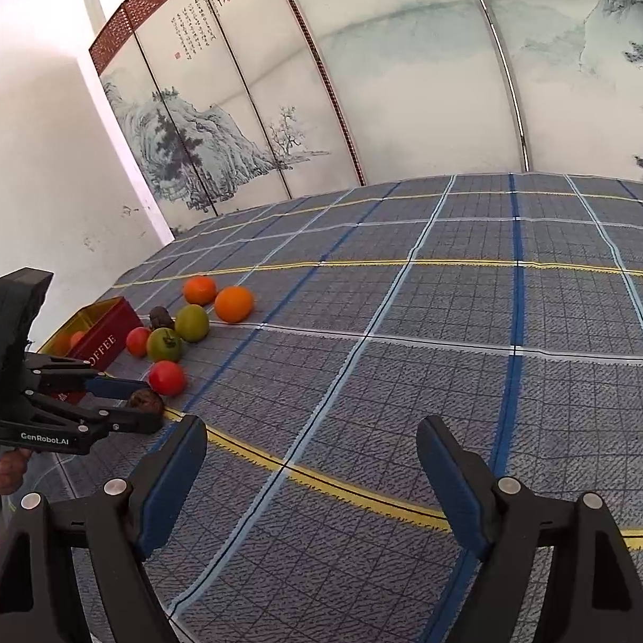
Prompt: Plotting raw top-origin pixel (x, y) centers on a standard y-up chart, which point sits nearer the chart's top, the dark brown fruit at x=147, y=401 or the orange fruit at x=235, y=301?
A: the dark brown fruit
B: the orange fruit
Response: A

Prompt: If objects in the photo were listed from top to bottom, which of the orange fruit at x=235, y=301 or the dark brown fruit at x=147, y=401 would come earlier?
A: the dark brown fruit
B: the orange fruit
Response: B

Prompt: Is the dark brown fruit at x=147, y=401 less or more of a hazard to an arm working on the left side of the view than to one on the right?
A: more
B: less
Response: A

